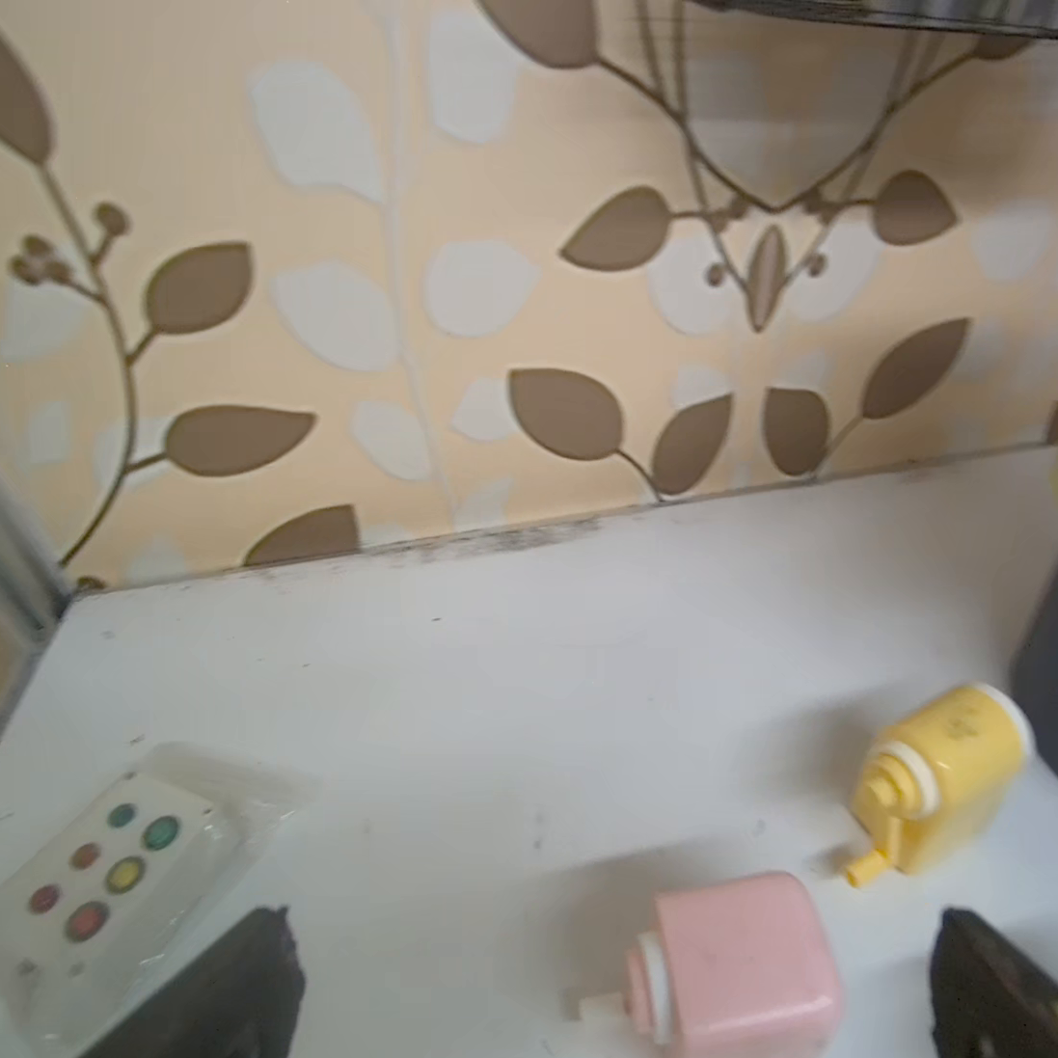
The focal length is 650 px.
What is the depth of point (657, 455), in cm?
58.1
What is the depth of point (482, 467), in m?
0.545
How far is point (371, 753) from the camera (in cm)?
39.1
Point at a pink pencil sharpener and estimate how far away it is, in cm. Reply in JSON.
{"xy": [735, 982], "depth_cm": 23.3}
